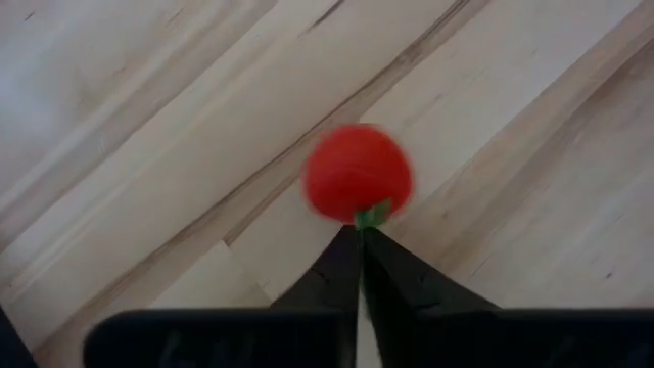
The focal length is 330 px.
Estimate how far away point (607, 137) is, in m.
0.135
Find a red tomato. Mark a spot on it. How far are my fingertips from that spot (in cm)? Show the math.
Where the fingertips would meet: at (360, 245), depth ≈ 11.0 cm
Red tomato: at (358, 172), depth ≈ 11.7 cm
Ahead = object depth − fingertip depth = 11.7 − 11.0 = 0.7 cm
Right of the fingertips ≈ 0.0 cm
Down from the fingertips ≈ -2.4 cm
Total distance = √(ahead² + right² + down²) = √(0.7² + 0.0² + (-2.4)²) = 2.5 cm
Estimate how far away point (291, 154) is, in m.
0.148
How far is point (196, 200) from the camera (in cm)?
15.0
